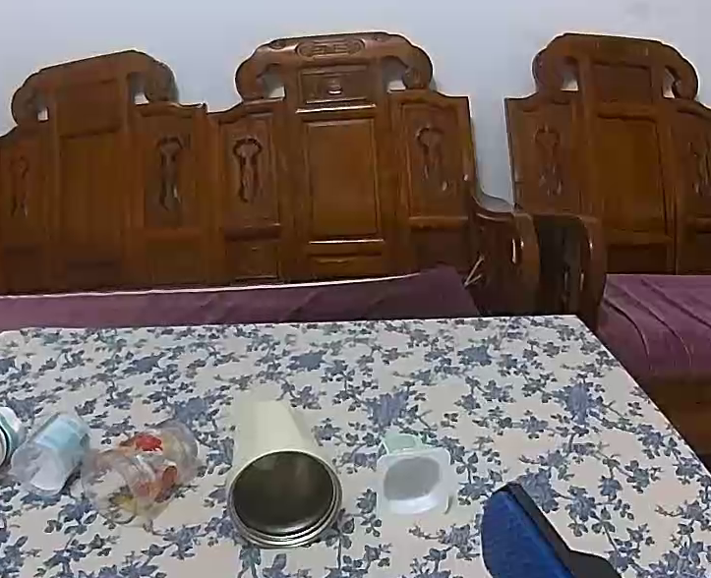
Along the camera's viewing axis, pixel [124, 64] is 1545mm out.
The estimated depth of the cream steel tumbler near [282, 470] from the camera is 478mm.
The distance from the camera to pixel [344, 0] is 1523mm.
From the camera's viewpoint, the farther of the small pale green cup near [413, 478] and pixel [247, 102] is pixel [247, 102].
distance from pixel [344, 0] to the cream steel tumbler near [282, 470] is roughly 1402mm
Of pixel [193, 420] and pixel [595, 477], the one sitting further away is pixel [193, 420].
